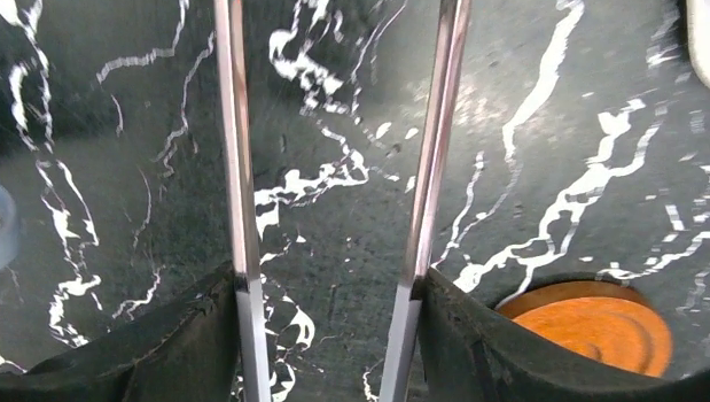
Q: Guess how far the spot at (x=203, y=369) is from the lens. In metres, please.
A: 0.101 metres.
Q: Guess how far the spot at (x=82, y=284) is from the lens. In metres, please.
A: 0.241 metres.
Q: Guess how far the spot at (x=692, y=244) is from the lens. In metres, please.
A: 0.239 metres.
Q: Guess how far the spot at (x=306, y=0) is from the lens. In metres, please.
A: 0.175 metres.
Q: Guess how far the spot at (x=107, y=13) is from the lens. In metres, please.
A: 0.174 metres.
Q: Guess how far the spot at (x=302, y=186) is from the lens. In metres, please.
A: 0.215 metres.
